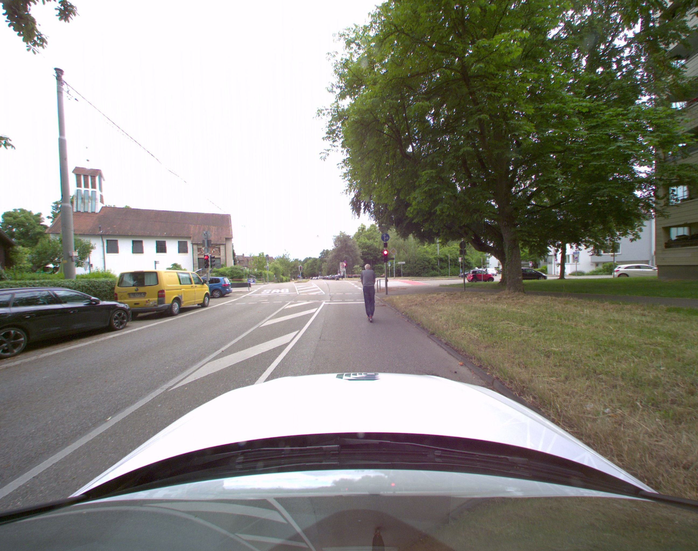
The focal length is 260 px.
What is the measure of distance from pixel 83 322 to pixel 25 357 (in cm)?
181

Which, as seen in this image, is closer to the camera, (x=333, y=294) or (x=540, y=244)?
(x=333, y=294)

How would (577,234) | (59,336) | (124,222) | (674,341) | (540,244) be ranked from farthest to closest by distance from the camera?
(124,222), (540,244), (577,234), (59,336), (674,341)

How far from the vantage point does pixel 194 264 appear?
4626cm

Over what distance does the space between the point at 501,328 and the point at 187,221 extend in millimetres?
58319

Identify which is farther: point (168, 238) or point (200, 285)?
point (168, 238)

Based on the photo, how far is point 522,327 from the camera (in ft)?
17.8

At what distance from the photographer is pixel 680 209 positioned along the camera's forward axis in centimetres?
1542

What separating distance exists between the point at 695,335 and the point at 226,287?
22109 millimetres

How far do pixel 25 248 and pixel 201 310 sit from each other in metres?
13.6

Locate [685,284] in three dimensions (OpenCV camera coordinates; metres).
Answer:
(15.79, 0.51, 12.44)

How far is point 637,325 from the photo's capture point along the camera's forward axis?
16.1ft

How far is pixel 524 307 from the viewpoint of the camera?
748cm

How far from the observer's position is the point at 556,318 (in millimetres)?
5823

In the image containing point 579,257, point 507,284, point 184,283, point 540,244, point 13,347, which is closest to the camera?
point 13,347

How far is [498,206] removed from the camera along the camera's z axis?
10.9 meters

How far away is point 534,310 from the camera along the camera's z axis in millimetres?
6801

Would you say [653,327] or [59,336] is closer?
[653,327]

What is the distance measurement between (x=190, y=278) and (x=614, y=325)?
49.4 feet

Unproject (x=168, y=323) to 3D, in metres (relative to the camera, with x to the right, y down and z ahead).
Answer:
(-6.53, 1.72, 9.21)

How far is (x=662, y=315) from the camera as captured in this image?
18.5ft

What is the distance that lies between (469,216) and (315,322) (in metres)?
7.83

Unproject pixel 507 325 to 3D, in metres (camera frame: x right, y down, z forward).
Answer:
(3.33, 1.10, 5.68)
